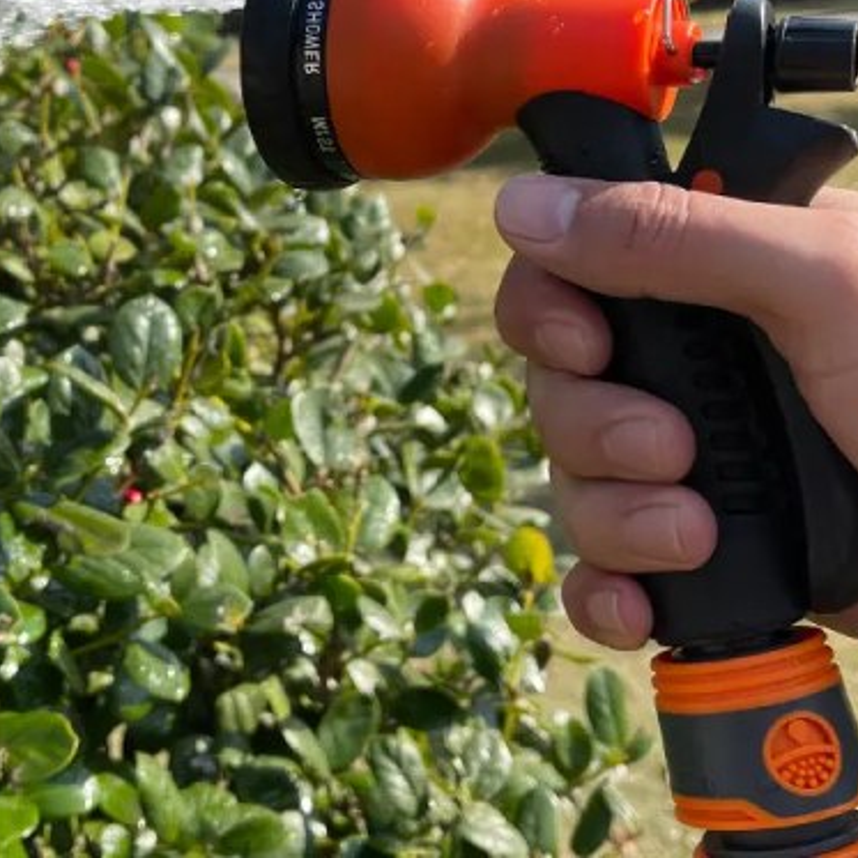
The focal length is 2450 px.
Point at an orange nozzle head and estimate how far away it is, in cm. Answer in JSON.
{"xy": [431, 47], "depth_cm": 49.4}
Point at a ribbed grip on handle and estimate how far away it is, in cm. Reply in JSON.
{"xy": [728, 401], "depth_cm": 48.9}
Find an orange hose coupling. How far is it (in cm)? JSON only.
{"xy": [762, 737], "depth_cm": 47.2}
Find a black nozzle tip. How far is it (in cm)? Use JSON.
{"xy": [288, 44], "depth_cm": 49.4}
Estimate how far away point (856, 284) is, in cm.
46.8
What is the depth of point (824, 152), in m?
0.478
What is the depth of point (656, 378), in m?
0.492
